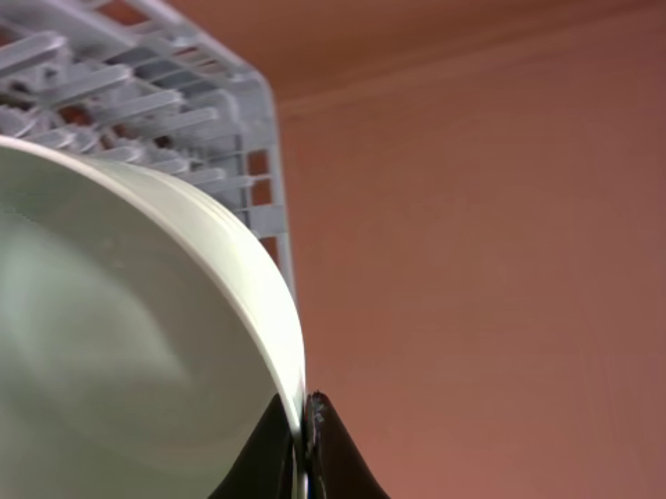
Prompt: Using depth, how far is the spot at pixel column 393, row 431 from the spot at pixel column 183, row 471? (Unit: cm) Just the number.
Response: 56.2

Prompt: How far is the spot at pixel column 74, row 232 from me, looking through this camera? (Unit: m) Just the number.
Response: 0.129

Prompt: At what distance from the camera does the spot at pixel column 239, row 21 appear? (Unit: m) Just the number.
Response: 0.488

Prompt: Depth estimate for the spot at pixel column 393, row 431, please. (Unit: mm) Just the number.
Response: 648

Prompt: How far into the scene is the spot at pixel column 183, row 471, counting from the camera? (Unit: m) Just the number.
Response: 0.136

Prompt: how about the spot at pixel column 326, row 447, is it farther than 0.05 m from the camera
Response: Yes.

